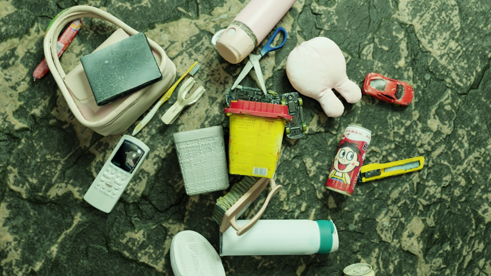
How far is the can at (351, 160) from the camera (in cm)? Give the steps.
Opposite edges: (360, 126), (337, 192)
Physical size ~ 13.6 cm
Size in pixels = sqrt((360 - 337)**2 + (192 - 126)**2) = 70 px
Focal length ~ 350 px
Distance = focal length * physical size / size in pixels = 350 * 13.6 / 70 = 68.0 cm
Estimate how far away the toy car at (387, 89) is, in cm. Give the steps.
Opposite edges: (363, 81), (413, 97)
Physical size ~ 10.5 cm
Size in pixels = sqrt((413 - 363)**2 + (97 - 81)**2) = 52 px
Distance = focal length * physical size / size in pixels = 350 * 10.5 / 52 = 70.7 cm
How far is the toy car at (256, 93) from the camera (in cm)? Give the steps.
Opposite edges: (225, 96), (278, 95)
Physical size ~ 10.5 cm
Size in pixels = sqrt((278 - 225)**2 + (96 - 95)**2) = 53 px
Distance = focal length * physical size / size in pixels = 350 * 10.5 / 53 = 69.3 cm
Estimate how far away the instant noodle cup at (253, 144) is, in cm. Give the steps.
Opposite edges: (258, 102), (259, 177)
Physical size ~ 13.2 cm
Size in pixels = sqrt((259 - 258)**2 + (177 - 102)**2) = 75 px
Distance = focal length * physical size / size in pixels = 350 * 13.2 / 75 = 61.6 cm
